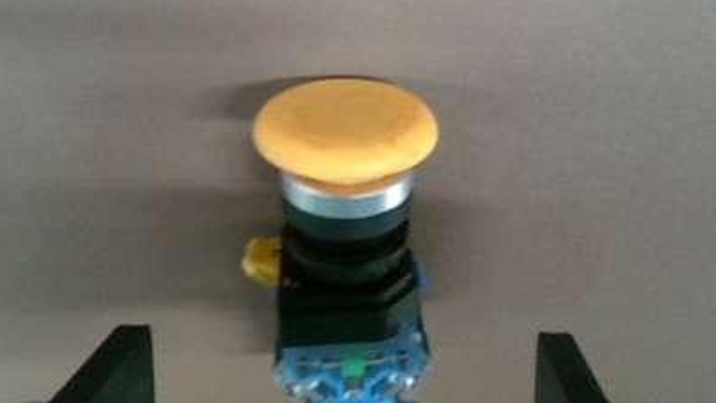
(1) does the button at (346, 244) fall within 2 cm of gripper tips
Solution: No.
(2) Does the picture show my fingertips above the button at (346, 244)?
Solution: No.
